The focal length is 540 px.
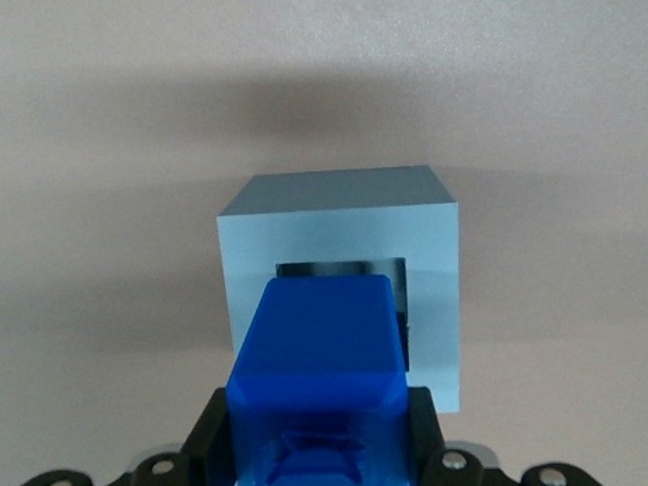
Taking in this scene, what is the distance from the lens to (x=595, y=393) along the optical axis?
30.6 centimetres

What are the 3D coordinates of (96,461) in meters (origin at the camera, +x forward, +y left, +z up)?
(0.337, 0.135, -0.130)

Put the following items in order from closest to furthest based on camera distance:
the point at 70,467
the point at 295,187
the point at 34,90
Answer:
the point at 295,187, the point at 34,90, the point at 70,467

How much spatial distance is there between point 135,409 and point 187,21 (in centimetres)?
21.6

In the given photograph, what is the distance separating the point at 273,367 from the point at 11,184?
0.688 ft

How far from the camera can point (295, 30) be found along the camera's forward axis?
25.3cm

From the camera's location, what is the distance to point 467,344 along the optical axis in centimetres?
30.0

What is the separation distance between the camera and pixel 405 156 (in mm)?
269

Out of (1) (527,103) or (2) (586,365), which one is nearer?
(1) (527,103)

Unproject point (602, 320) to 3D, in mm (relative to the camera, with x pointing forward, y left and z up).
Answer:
(292, -154, -43)

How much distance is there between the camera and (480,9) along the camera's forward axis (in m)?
0.245

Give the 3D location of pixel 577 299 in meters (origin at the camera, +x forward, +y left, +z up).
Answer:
(0.288, -0.138, -0.031)

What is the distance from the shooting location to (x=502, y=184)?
0.888ft

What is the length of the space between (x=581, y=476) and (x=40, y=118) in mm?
278

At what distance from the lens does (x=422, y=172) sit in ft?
0.832

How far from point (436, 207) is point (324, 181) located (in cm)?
6.8

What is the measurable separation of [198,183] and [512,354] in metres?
0.194

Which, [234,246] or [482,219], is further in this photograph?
[482,219]

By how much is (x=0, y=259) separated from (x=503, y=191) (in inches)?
10.53

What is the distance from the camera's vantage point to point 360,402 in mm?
140

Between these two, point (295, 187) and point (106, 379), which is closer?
point (295, 187)

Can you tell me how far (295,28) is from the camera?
25.3 cm

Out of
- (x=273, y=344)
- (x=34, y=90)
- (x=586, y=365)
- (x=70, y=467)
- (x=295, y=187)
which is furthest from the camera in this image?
(x=70, y=467)
